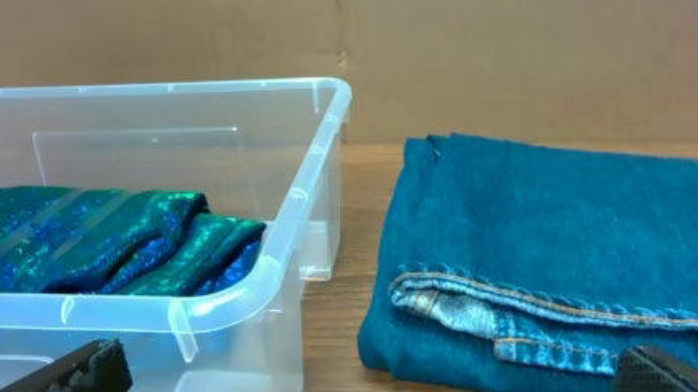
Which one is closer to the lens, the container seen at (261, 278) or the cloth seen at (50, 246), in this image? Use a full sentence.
When the container seen at (261, 278) and the cloth seen at (50, 246) are compared by distance to the camera, the closer is the container.
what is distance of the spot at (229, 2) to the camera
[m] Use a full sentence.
From the look of it, the spot at (229, 2) is 0.591 m from the camera.
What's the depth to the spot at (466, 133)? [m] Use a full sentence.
From the look of it, the spot at (466, 133) is 0.622 m from the camera.
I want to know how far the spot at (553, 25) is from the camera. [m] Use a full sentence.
The spot at (553, 25) lies at roughly 0.550 m from the camera.
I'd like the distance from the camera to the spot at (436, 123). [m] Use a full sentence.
Along the camera's viewing axis, the spot at (436, 123) is 0.622 m out.
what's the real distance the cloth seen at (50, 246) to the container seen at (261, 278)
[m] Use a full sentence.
The distance separating the cloth seen at (50, 246) and the container seen at (261, 278) is roughly 0.255 m.
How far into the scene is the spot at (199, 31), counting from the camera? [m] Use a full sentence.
Looking through the camera, the spot at (199, 31) is about 0.613 m away.
